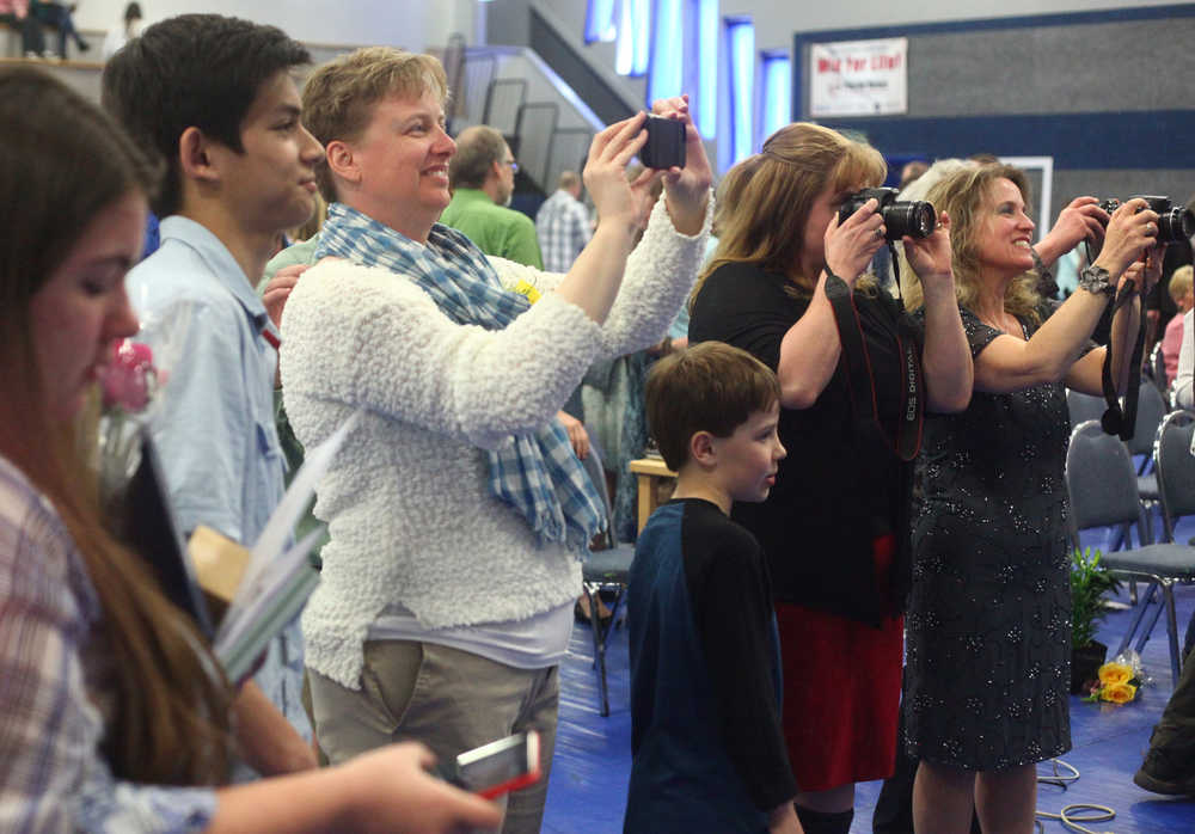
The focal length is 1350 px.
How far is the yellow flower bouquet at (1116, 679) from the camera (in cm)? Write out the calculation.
Edge pixels: (1091, 688), (1141, 688)
Physical size ≈ 16.2 cm
Size in the image = 1141 - 1091 = 50 px
Distance from the camera = focal length · physical size / size in the image = 1350 · 16.2 / 50 = 437.4 cm
